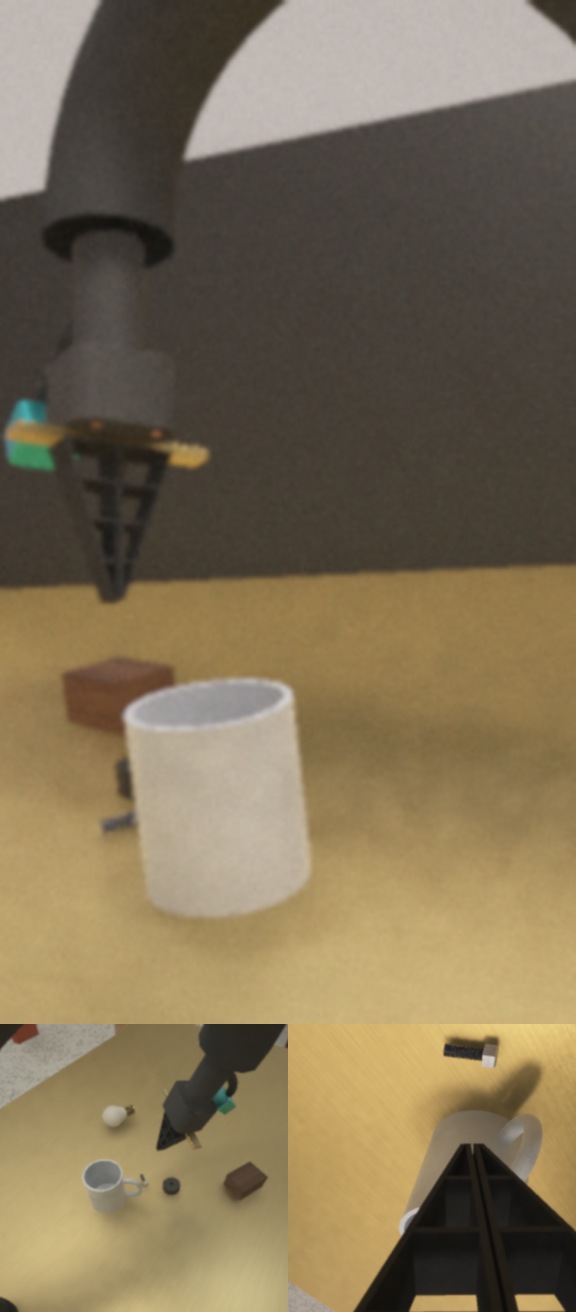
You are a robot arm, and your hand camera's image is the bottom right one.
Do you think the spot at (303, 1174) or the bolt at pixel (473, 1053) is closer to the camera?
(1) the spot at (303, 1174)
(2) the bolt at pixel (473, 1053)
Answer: 2
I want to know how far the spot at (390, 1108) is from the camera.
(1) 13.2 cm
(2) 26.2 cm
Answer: 2
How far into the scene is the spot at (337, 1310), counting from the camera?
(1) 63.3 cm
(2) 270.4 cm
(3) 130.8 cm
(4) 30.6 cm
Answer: 1
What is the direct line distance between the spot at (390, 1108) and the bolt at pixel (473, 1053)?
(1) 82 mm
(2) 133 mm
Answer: 1
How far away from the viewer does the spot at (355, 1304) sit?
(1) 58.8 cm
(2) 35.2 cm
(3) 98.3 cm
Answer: 1
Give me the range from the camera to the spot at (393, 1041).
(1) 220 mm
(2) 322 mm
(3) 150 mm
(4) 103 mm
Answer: 1
